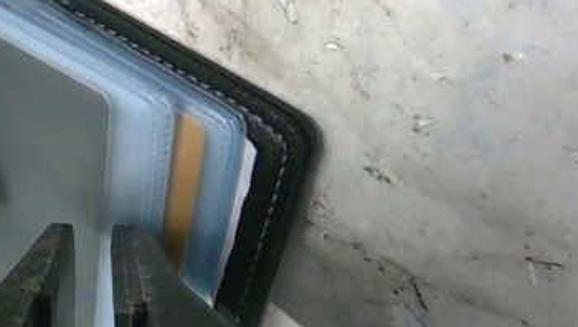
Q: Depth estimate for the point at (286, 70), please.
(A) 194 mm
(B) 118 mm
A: B
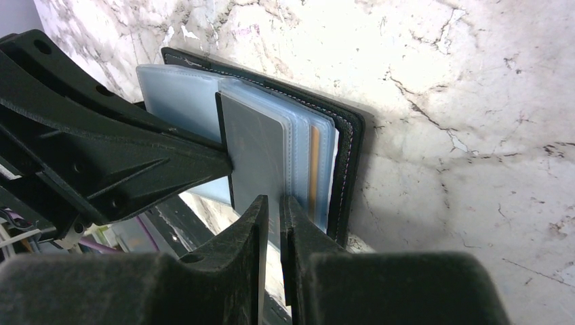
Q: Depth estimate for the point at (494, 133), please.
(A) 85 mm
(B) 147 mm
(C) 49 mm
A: A
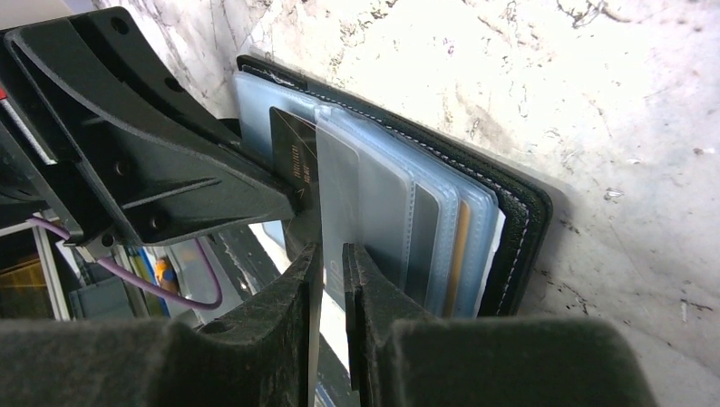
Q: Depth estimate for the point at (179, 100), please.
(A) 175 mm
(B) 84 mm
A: A
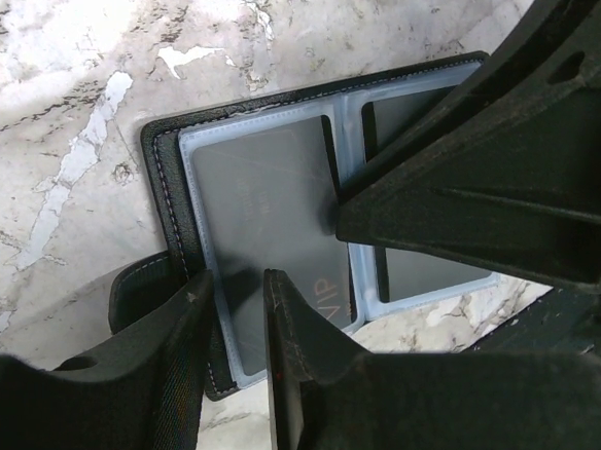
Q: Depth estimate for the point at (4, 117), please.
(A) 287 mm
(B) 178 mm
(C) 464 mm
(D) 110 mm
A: D
